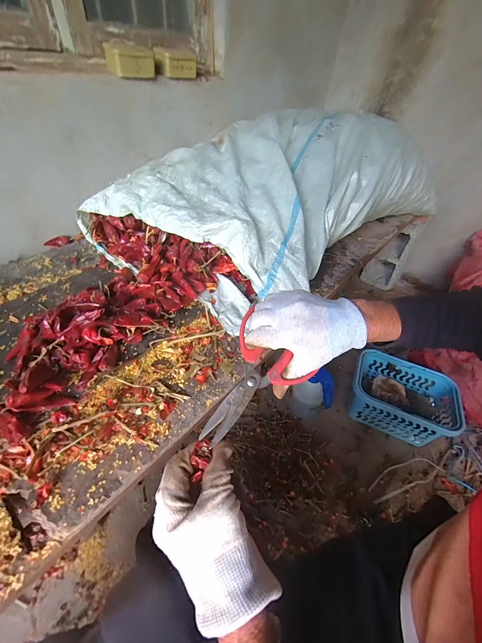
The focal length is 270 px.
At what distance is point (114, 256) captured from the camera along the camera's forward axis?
0.764 metres

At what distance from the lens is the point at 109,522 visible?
27.91 inches

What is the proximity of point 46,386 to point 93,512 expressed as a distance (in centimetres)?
21.2

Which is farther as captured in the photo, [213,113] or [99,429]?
[213,113]

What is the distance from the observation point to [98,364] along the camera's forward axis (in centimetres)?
50.4

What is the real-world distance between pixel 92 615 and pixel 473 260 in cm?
181.9

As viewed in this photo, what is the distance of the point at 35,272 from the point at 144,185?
0.384 metres

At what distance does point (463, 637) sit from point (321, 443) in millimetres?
723

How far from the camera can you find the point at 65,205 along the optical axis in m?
0.794

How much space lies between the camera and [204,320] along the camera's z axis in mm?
635

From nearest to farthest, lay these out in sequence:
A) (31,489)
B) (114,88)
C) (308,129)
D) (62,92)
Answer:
(31,489) → (62,92) → (114,88) → (308,129)

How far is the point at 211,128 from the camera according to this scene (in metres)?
1.044

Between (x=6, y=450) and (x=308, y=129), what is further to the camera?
(x=308, y=129)

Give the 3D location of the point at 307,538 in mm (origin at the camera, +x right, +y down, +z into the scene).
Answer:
(174, 566, 704)

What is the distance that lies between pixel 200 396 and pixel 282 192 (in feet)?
1.977

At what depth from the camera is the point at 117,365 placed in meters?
0.521

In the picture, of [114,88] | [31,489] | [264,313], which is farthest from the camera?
[114,88]

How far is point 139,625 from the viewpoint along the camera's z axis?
0.815ft

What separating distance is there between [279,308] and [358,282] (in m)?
1.487

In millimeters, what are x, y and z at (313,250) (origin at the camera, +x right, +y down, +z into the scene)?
(202, -196, 749)

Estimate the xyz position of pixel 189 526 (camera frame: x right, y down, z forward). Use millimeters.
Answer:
(-40, 161, 212)

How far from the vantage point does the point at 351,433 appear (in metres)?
0.928

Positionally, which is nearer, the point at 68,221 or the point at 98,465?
the point at 98,465
